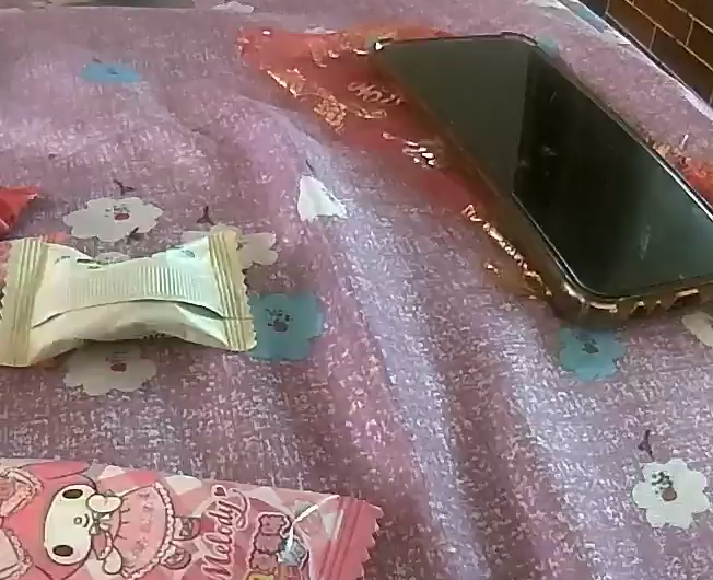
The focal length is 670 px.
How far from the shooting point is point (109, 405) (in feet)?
0.442

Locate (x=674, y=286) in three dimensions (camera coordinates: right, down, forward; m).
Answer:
(0.091, -0.005, 0.179)

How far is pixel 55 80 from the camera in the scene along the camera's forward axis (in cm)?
24.1

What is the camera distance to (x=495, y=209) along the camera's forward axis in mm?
198

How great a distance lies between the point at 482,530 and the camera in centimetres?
12.1

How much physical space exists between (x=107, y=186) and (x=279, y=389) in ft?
0.318

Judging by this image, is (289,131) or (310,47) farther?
(310,47)

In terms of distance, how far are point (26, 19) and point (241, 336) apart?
22.4 centimetres

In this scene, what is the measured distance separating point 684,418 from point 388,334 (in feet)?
0.258

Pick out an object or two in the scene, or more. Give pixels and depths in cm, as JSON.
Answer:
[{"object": "phone", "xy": [568, 175], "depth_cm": 20.9}]

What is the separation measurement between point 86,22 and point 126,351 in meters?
0.195

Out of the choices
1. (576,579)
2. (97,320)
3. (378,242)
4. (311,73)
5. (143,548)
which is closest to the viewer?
(143,548)

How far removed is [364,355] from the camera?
149 mm

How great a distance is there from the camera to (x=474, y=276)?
7.01 inches

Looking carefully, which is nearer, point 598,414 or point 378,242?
point 598,414

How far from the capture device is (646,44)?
101.9cm

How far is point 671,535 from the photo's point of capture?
5.07 inches

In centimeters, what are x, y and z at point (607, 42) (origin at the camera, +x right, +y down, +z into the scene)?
(12.1, -12.2, 29.3)
